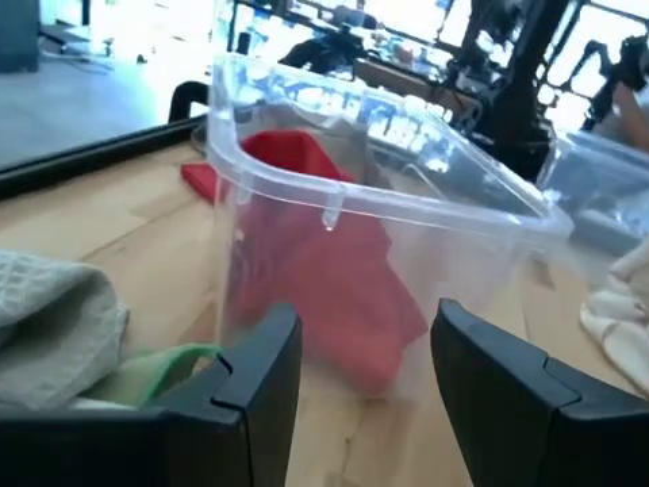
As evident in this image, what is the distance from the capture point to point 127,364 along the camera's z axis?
8.43 inches

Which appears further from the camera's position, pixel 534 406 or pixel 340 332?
pixel 340 332

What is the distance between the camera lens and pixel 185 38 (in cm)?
429.0

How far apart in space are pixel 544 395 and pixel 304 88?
1.160 feet

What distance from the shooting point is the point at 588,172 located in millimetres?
573

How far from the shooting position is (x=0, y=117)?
2529 millimetres

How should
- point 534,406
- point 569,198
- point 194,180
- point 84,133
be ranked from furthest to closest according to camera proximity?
1. point 84,133
2. point 569,198
3. point 194,180
4. point 534,406

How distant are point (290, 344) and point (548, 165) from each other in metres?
0.619

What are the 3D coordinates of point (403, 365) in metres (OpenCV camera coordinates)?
(0.048, 0.075, 0.267)

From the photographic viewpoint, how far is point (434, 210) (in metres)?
0.194

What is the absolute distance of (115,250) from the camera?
1.156ft

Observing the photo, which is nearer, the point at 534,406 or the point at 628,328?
the point at 534,406

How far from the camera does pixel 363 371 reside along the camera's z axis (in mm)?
264

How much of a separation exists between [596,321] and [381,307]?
0.322m

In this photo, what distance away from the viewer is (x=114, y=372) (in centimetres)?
20.9

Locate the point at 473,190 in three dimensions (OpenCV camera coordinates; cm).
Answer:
(9.6, -3.4, 28.2)

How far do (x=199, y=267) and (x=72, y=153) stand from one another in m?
0.205

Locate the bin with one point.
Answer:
(361, 217)
